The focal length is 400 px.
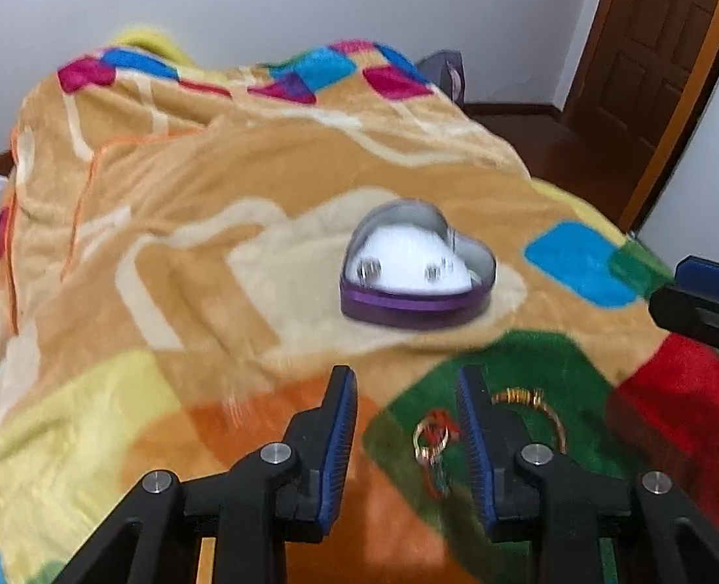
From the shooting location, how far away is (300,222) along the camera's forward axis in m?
0.309

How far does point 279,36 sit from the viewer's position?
4.004 feet

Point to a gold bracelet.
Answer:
[522,400]

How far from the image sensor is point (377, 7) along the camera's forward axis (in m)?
1.252

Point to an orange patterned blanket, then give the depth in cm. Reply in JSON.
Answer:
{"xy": [211, 196], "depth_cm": 30.9}

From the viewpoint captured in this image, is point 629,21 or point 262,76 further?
point 629,21

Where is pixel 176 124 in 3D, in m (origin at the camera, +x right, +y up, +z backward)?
(-0.249, 0.216, -0.463)

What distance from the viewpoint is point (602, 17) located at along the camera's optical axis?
1396 millimetres

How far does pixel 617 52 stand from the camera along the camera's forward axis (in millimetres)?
1409

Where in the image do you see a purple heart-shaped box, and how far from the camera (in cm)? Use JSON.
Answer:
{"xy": [418, 274], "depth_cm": 26.1}

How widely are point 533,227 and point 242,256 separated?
240 millimetres

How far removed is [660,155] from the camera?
0.905m

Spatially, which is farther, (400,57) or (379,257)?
(400,57)

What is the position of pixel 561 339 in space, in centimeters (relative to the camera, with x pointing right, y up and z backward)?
(12.5, -3.1, -22.9)

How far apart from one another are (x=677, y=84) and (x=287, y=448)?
6.557 feet

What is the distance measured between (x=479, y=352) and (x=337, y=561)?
0.480 feet

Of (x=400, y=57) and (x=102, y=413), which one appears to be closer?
(x=102, y=413)

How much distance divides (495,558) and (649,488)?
12.6cm

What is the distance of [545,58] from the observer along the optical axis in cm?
169.2

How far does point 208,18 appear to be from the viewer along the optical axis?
1.066 meters
